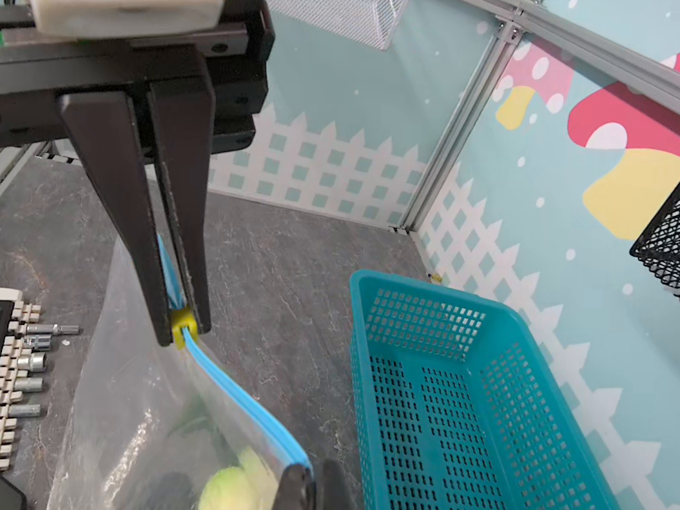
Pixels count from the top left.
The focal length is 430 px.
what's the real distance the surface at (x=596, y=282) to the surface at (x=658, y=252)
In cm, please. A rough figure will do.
25 centimetres
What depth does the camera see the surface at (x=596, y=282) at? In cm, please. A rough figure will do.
56 centimetres
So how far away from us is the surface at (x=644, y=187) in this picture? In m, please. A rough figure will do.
0.53 metres
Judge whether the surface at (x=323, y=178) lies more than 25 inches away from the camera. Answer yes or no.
yes
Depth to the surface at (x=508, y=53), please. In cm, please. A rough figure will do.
77 centimetres
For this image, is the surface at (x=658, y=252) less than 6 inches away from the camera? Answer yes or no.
no
